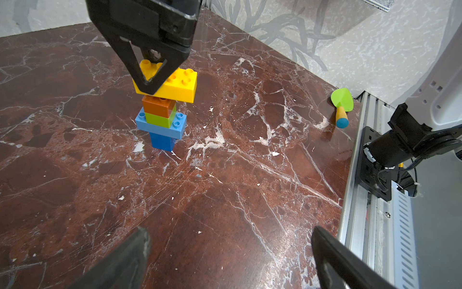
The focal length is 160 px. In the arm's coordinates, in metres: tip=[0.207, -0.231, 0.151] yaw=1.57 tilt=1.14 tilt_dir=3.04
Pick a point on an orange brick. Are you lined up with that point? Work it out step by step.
Orange brick: pixel (159, 106)
Going straight down, the gripper lands at: (204, 258)
Gap right in the image ~ -0.079 m
Gap up in the image ~ 0.139 m
Image right, in the arm's axes = (cos(yaw), sin(yaw)) = (cos(1.57), sin(1.57)) = (0.001, 1.000)
Image up, in the arm's axes = (-sin(yaw), cos(yaw)) = (-1.000, 0.001)
Move = gap right * image right + gap up * image up = -0.079 * (0.001, 1.000) + 0.139 * (-1.000, 0.001) = (-0.139, -0.079) m
Target = tip + move = (0.207, -0.231) + (-0.139, -0.079) = (0.068, -0.310) m
Distance to move = sqrt((-0.139)**2 + (-0.079)**2) = 0.160 m
Lined up (within 0.02 m)? 0.160 >= 0.02, so no
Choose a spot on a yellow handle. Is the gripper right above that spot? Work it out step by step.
Yellow handle: pixel (340, 116)
Going straight down, the gripper lands at: (204, 258)
Gap right in the image ~ 0.301 m
Gap up in the image ~ 0.271 m
Image right, in the arm's axes = (cos(yaw), sin(yaw)) = (cos(1.57), sin(1.57)) = (0.001, 1.000)
Image up, in the arm's axes = (-sin(yaw), cos(yaw)) = (-1.000, 0.001)
Move = gap right * image right + gap up * image up = 0.301 * (0.001, 1.000) + 0.271 * (-1.000, 0.001) = (-0.271, 0.301) m
Target = tip + move = (0.207, -0.231) + (-0.271, 0.301) = (-0.064, 0.070) m
Distance to move = sqrt((-0.271)**2 + 0.301**2) = 0.405 m
Lined up (within 0.02 m)? 0.405 >= 0.02, so no
